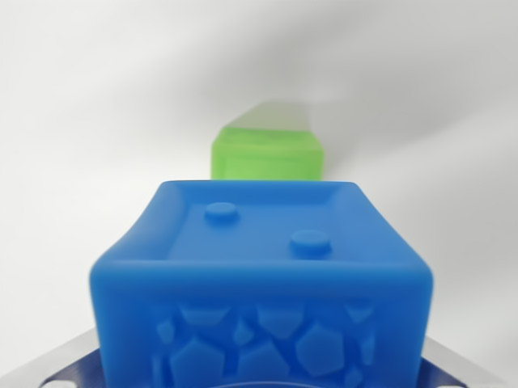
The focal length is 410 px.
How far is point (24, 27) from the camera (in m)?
0.227
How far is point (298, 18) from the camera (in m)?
0.224
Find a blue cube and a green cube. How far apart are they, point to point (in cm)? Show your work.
Blue cube: at (248, 280), depth ≈ 6.8 cm
Green cube: at (245, 153), depth ≈ 19.4 cm
Gap across the image ≈ 3.5 cm
Depth gap = 19.4 − 6.8 = 12.6 cm
Straight-line distance = √(gap across the image² + depth gap²) = √(3.5² + 12.6²) = 13.1 cm
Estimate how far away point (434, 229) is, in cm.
26.0
